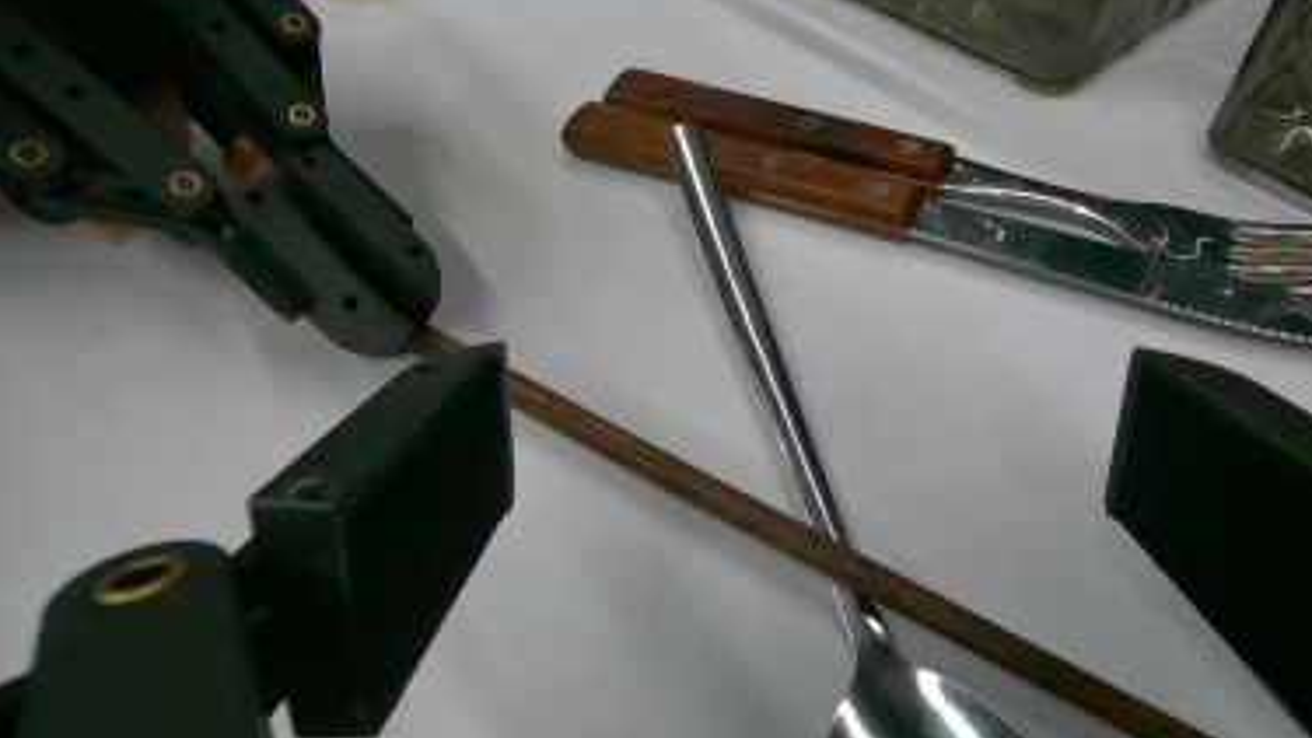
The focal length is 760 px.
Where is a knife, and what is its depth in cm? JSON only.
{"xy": [809, 162], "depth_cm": 18.7}
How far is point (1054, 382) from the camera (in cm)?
15.2
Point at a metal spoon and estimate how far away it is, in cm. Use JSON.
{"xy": [907, 708], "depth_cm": 11.3}
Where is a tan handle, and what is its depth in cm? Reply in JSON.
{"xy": [732, 113], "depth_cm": 20.2}
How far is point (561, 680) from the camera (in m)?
0.124
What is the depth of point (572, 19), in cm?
26.5
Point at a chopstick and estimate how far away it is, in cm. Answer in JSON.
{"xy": [676, 473], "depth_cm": 14.5}
